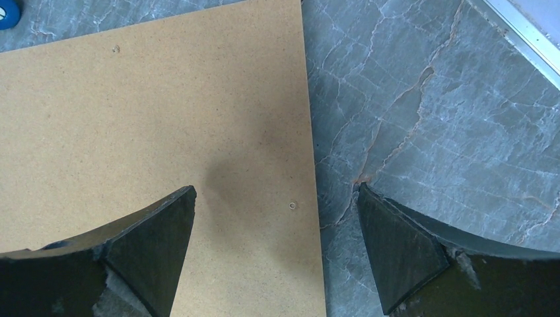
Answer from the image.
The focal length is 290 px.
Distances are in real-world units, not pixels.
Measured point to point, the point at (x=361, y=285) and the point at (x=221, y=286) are 8 cm apart.
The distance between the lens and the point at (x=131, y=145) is 18 cm.
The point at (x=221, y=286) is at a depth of 17 cm.
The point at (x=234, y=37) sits 16 cm from the camera.
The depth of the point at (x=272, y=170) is 16 cm.
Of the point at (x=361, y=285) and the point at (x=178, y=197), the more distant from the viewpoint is the point at (x=361, y=285).
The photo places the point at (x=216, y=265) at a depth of 17 cm.
